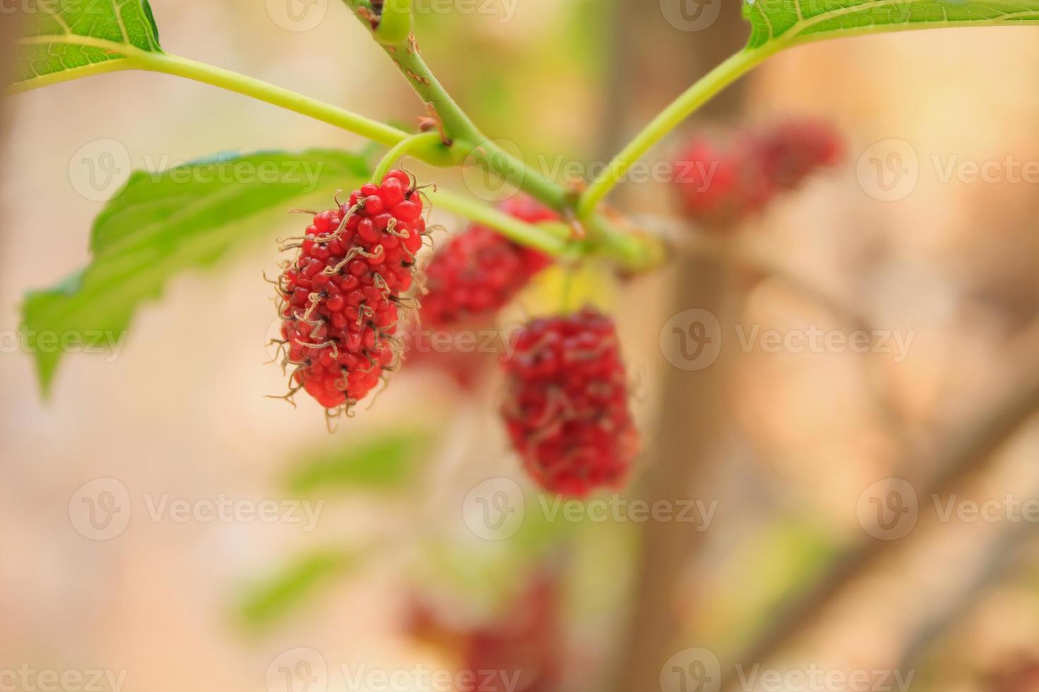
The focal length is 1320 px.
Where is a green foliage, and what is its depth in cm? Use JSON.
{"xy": [174, 237], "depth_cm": 15.6}
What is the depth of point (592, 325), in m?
0.169
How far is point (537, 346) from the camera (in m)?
0.170
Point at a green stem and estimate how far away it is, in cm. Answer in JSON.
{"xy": [268, 96], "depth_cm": 13.2}
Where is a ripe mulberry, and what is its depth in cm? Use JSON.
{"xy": [350, 291], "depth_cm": 13.2}
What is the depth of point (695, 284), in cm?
22.1
